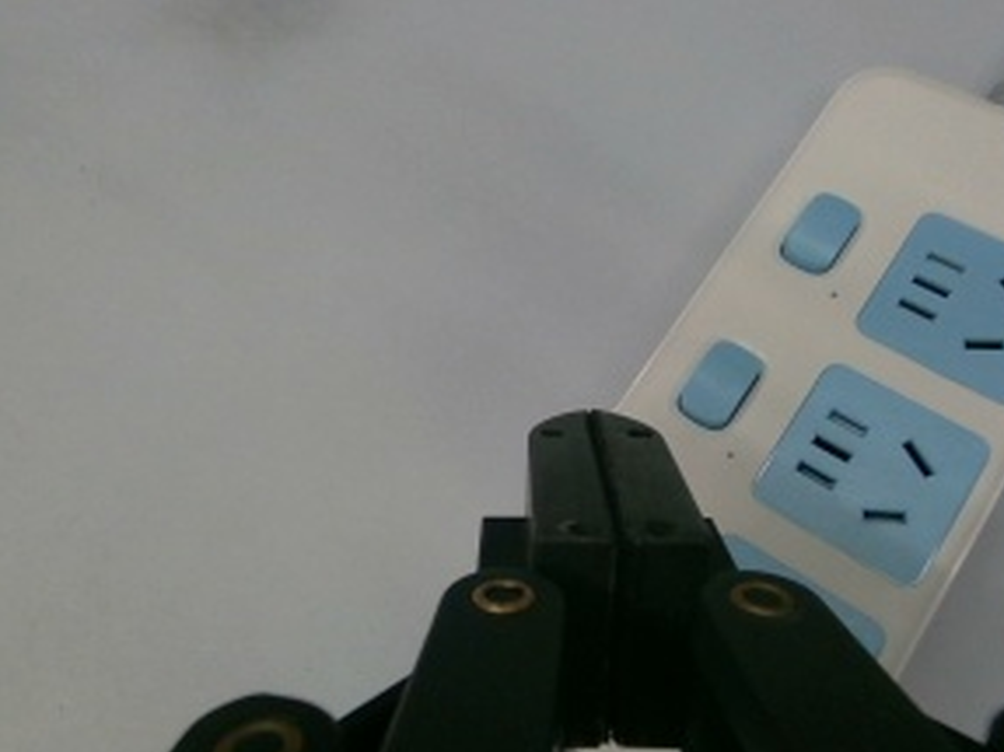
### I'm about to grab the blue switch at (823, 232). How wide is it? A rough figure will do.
Something like 1 cm.

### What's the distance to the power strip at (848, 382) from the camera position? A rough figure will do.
15 cm, roughly.

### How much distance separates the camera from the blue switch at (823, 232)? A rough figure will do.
16 cm.

